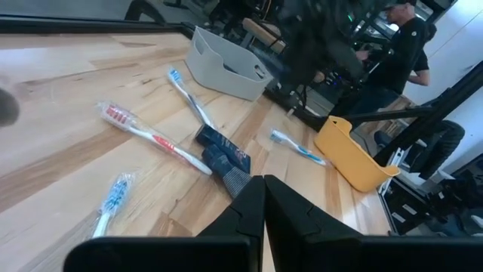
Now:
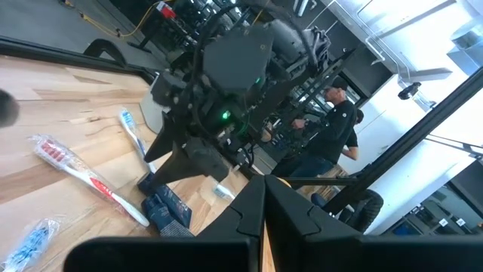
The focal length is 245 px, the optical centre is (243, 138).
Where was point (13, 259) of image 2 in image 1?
[106, 206]
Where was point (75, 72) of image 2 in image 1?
[120, 39]
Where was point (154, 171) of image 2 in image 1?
[208, 123]
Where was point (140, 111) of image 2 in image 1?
[187, 67]
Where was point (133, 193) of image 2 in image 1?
[193, 145]
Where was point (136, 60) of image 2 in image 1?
[175, 18]
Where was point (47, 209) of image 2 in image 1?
[122, 165]
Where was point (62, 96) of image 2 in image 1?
[114, 63]
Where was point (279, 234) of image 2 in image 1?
on the gripper
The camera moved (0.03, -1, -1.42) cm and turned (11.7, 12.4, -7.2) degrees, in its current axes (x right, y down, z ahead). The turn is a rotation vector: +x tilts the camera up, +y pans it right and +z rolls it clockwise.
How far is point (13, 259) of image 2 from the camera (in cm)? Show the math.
Match in image 1: (106, 206)
Lens distortion: small
Corrected for the turn = (106, 206) rotated by (-11.7, -12.4, 7.2) degrees = (-5, 255)
Disparity in x = -5 - 13 = -18 px
Pixels from centre = -5 - 243 = -248 px
Depth = (focal length × move right - pixels from centre × move ahead) / disparity = (245 × 0.03 - (-248) × (-1.42)) / (-18) = (7.35 - 352.16) / (-18) = -344.81 / (-18) = 19.2 cm
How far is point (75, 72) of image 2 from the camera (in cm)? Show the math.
Match in image 1: (120, 39)
Lens distortion: small
Corrected for the turn = (120, 39) rotated by (-11.7, -12.4, 7.2) degrees = (69, 66)
Disparity in x = 69 - 75 = -6 px, too small to triangulate
Depth ≈ 48.8 cm
